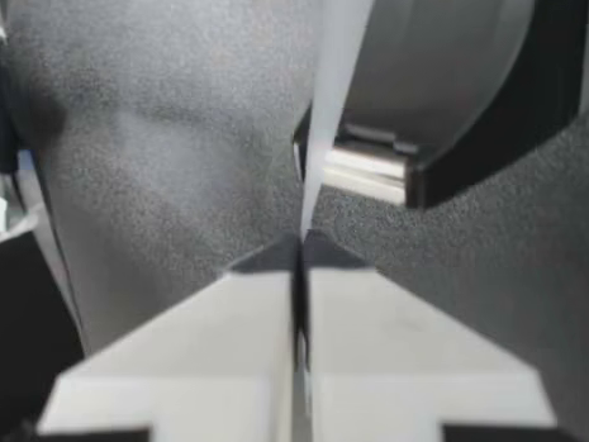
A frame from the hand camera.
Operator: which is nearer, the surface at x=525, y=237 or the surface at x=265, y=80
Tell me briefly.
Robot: The surface at x=525, y=237 is the nearer one.
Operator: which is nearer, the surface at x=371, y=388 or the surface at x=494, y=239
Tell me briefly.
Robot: The surface at x=371, y=388 is the nearer one.
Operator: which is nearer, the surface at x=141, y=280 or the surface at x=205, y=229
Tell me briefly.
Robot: The surface at x=205, y=229 is the nearer one.
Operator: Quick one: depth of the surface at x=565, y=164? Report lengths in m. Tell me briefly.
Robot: The depth is 0.198 m.
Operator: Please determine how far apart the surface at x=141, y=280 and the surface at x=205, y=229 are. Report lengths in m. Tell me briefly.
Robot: approx 0.068 m
